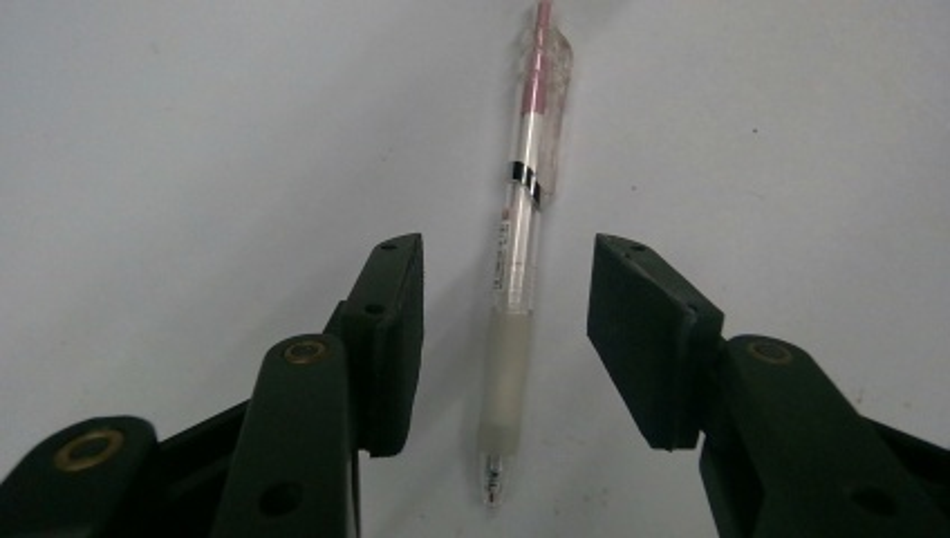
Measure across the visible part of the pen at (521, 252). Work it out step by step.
Real span ≈ 1.1 cm
Endpoints: (498, 249), (535, 254)
Span in the image = sqrt((535 - 498)^2 + (254 - 249)^2) = 37 px
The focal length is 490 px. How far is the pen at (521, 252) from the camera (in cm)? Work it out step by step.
Depth = focal length * real span / span in the image = 490 * 1.1 / 37 = 14.6 cm
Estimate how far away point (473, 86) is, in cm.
15.1
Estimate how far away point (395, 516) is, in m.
0.139
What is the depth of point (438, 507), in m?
0.139
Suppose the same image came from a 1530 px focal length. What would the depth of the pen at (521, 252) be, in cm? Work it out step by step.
Depth = focal length * real span / span in the image = 1530 * 1.1 / 37 = 45.5 cm
